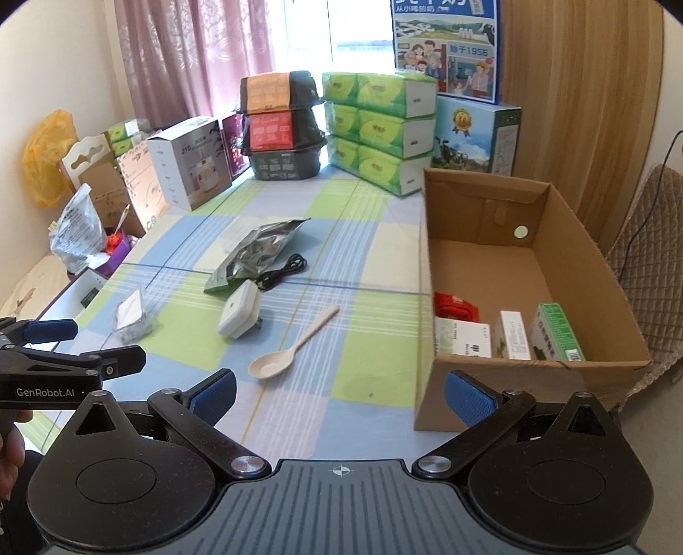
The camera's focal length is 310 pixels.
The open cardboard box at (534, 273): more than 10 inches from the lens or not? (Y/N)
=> Y
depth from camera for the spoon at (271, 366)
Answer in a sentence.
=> The z-distance from the camera to the spoon at (271, 366) is 14.3 inches.
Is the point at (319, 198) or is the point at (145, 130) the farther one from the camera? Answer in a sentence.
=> Of the point at (319, 198) and the point at (145, 130), the one with the larger depth is the point at (145, 130).
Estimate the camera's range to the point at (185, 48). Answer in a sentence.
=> The distance from the camera to the point at (185, 48) comes out to 45.6 inches.
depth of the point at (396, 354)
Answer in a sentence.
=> The camera sees the point at (396, 354) at a depth of 14.6 inches.
